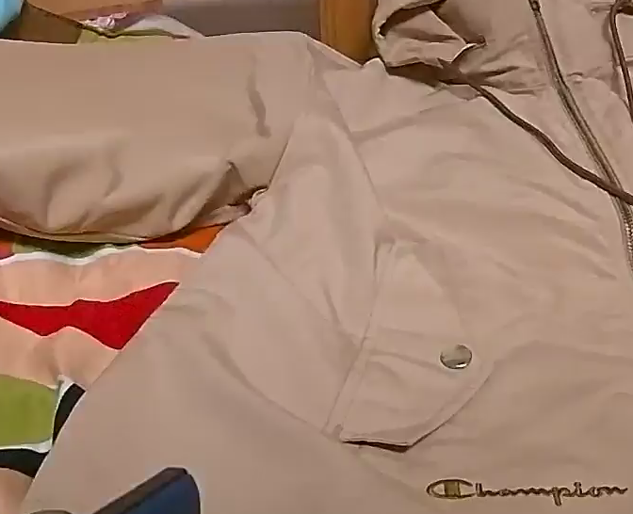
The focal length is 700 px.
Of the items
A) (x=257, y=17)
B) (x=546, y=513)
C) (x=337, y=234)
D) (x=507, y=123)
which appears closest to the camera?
(x=546, y=513)

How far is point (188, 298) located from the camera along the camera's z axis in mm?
375

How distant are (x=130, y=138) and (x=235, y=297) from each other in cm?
14.4

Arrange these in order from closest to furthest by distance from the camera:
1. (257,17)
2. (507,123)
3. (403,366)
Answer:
(403,366)
(507,123)
(257,17)

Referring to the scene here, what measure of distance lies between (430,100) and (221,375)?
0.331 meters

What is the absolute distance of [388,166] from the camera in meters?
0.475

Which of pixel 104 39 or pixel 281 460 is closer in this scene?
pixel 281 460

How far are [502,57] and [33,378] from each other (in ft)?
1.476

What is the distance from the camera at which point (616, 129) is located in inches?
20.18

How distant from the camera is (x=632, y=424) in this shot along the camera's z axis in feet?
0.955

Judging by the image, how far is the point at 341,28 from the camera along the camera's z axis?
0.666 meters

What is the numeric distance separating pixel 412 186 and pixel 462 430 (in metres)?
0.205

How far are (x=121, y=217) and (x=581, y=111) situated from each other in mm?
360

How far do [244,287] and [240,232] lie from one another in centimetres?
5.9

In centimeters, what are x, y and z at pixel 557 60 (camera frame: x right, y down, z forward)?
(20.0, -17.1, 56.5)

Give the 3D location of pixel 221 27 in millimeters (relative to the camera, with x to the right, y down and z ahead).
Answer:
(-95, -219, 653)

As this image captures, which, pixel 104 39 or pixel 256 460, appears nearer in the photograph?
pixel 256 460

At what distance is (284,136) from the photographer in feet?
1.581

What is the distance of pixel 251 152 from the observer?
1.509 ft

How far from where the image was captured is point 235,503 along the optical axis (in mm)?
250

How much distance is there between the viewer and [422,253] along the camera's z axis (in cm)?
40.6

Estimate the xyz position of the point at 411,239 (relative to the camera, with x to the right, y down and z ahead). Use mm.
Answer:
(56, -10, 417)

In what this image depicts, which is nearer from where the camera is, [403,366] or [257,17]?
[403,366]
